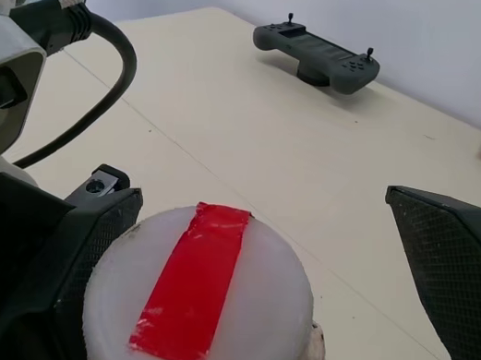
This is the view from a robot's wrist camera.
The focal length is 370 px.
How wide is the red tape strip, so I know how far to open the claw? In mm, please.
12 millimetres
